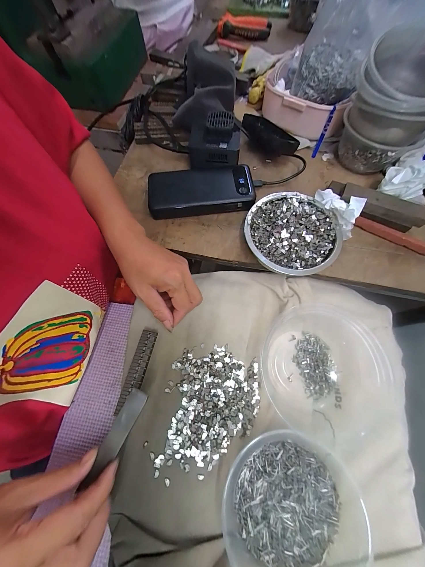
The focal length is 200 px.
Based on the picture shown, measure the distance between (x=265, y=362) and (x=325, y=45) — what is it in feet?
1.50

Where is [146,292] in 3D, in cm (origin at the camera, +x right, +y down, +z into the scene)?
(-7.5, 1.1, 23.0)

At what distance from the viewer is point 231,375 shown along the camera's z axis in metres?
0.25

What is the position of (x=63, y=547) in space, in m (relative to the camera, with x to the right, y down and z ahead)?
(-0.106, 0.188, 0.144)

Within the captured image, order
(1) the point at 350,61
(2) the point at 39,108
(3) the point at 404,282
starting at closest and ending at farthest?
(2) the point at 39,108 < (3) the point at 404,282 < (1) the point at 350,61

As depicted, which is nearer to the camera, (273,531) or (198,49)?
(273,531)

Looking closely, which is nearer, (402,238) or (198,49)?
(402,238)

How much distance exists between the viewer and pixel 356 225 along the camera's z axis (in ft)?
0.96

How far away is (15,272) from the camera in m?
0.15

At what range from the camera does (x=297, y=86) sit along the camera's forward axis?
0.32m

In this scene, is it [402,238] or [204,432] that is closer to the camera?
[204,432]

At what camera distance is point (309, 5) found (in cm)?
44.1

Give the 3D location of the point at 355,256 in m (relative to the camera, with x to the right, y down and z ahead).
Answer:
(0.197, -0.037, 0.281)

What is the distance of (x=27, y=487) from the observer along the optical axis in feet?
0.53

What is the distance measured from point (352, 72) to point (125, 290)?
462mm

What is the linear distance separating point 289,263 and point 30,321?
0.918 ft

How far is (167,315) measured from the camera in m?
0.24

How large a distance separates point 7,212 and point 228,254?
8.57 inches

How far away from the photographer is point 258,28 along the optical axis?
0.49m

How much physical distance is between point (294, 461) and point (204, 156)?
398mm

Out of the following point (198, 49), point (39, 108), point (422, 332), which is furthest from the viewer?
point (422, 332)

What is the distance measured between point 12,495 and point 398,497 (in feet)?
1.18

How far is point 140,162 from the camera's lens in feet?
1.17
